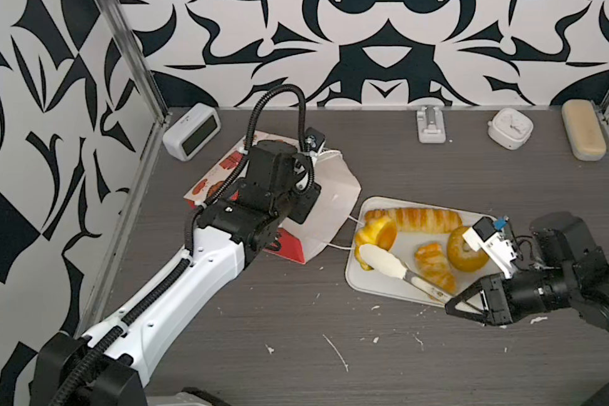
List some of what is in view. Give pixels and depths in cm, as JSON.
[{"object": "beige glasses case", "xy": [586, 137], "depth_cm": 112.5}, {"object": "small white alarm clock", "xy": [509, 127], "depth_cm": 115.0}, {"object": "white digital clock", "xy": [189, 136], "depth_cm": 108.9}]
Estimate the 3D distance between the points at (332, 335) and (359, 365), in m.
0.071
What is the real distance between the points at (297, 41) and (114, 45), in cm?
41.4
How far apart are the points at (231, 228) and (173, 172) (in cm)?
61.0
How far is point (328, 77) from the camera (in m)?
1.203
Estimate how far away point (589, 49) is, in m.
1.150
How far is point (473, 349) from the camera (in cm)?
85.4
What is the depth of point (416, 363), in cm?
83.6
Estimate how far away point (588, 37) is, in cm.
112.3
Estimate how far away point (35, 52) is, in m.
0.818
